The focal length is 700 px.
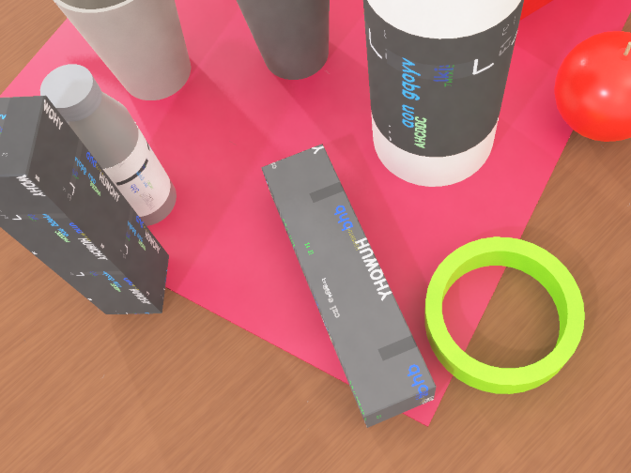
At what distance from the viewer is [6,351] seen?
478mm

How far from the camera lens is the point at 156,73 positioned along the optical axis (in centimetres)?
52.0

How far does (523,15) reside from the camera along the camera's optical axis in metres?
0.540

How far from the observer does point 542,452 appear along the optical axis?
0.410 metres

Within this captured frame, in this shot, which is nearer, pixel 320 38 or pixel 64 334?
pixel 64 334

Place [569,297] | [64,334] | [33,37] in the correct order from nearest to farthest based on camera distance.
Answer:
[569,297], [64,334], [33,37]

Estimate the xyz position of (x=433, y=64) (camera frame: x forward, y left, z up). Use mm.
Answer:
(371, -63, 92)

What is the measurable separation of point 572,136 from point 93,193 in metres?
0.333

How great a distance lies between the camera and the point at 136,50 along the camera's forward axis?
489 millimetres

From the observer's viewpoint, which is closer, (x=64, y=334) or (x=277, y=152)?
(x=64, y=334)

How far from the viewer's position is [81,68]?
396 mm

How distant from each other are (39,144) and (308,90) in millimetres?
262

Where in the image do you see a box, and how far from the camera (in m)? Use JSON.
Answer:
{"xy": [56, 202], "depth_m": 0.331}

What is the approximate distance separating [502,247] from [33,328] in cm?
32.1

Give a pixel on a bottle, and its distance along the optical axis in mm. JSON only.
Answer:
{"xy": [112, 141], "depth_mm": 417}

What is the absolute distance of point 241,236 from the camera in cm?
49.2

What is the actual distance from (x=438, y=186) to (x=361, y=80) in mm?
111

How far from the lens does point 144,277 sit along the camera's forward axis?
0.441 m

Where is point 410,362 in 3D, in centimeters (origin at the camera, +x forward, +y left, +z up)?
(40.2, -5.5, -7.3)
